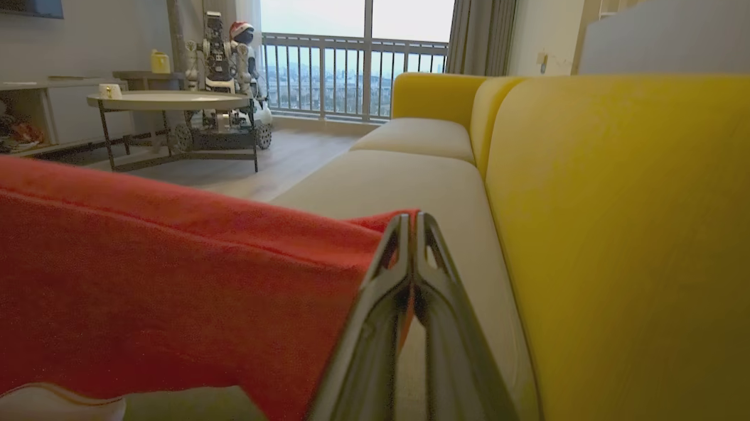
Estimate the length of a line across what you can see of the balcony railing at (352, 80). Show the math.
Real size ≈ 82.3 cm
Edges: (350, 118), (355, 38)
Size in the image = sqrt((355 - 350)^2 + (118 - 38)^2) = 80 px
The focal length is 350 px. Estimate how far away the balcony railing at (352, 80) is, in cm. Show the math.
Depth = focal length * real size / size in the image = 350 * 82.3 / 80 = 360.1 cm
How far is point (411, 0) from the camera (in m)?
3.459
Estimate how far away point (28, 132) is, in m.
1.850
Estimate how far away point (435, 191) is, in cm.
91.2
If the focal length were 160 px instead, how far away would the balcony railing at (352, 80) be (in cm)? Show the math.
Depth = focal length * real size / size in the image = 160 * 82.3 / 80 = 164.6 cm
